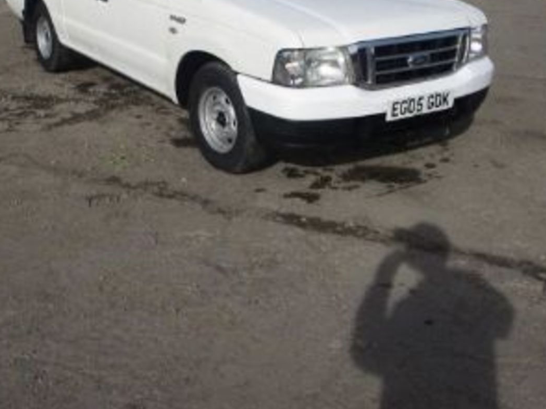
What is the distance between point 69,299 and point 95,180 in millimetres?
1636

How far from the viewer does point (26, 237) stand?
458cm

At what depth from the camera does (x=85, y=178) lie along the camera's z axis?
17.9 feet

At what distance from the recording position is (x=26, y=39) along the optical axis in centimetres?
847

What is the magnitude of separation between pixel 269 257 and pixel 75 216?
4.21ft

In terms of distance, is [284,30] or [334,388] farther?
[284,30]

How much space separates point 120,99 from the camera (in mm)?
7234

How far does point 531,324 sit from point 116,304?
6.29ft

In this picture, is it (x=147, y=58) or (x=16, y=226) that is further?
(x=147, y=58)

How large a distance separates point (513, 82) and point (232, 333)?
17.8ft

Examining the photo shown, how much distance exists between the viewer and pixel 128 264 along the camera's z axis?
4275 millimetres

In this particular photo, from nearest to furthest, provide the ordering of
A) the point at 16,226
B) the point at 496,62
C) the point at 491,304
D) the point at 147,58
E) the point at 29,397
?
the point at 29,397
the point at 491,304
the point at 16,226
the point at 147,58
the point at 496,62

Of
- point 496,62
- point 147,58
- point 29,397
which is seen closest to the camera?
point 29,397

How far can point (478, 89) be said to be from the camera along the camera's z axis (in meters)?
5.48

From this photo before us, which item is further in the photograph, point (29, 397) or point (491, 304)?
point (491, 304)

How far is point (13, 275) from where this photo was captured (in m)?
4.14

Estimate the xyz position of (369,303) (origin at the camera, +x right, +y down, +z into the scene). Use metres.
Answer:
(0.45, 0.47, 3.96)

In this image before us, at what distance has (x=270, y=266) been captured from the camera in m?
4.30

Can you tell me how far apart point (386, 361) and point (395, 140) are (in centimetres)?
207

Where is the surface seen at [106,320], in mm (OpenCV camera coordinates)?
(-768, 536, 3743)

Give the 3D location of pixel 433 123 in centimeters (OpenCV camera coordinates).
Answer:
(102, -52, 527)

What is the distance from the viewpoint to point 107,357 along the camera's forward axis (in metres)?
3.47

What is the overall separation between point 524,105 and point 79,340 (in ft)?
16.5
